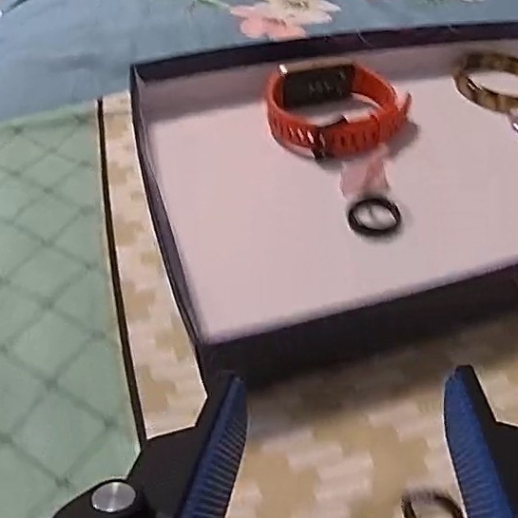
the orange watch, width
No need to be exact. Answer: 3in
